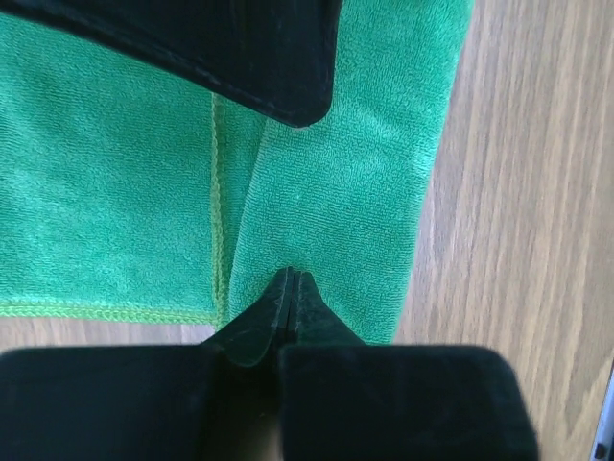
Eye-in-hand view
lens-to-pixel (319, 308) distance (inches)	4.0
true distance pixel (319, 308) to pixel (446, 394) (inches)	2.8
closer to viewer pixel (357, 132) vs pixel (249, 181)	pixel (357, 132)
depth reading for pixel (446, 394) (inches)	1.2
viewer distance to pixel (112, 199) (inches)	6.3
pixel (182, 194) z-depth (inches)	6.4
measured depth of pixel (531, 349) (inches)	7.9
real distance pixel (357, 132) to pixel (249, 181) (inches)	1.9
